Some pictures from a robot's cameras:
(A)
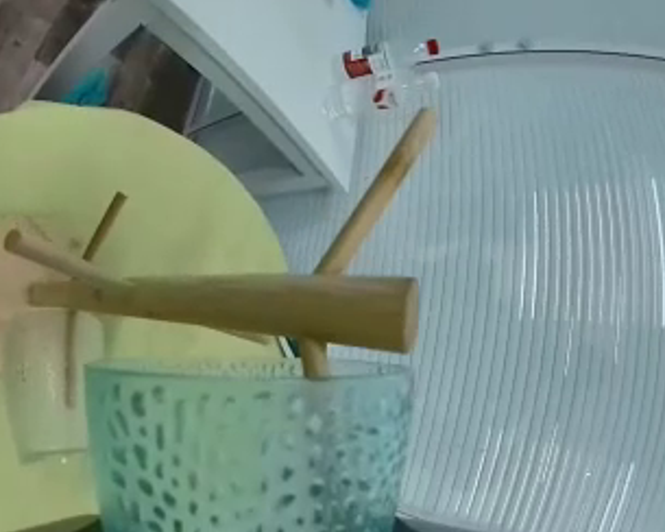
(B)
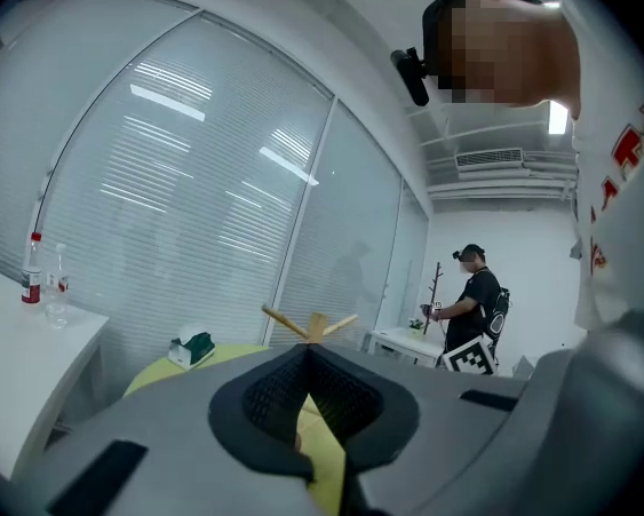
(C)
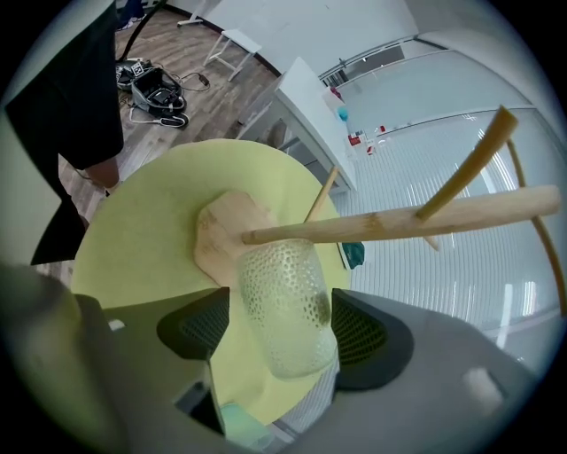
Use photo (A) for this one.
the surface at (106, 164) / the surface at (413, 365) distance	0.619 meters
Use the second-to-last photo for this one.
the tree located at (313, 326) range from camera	0.189 meters
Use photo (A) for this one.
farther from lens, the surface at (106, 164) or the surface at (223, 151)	the surface at (223, 151)
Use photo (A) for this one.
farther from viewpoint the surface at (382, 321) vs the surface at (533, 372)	the surface at (533, 372)
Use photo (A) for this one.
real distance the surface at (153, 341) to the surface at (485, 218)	0.659 meters
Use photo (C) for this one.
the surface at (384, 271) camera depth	0.482 meters
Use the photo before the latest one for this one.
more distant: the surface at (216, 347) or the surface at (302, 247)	the surface at (302, 247)
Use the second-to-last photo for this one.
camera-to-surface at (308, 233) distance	0.919 meters
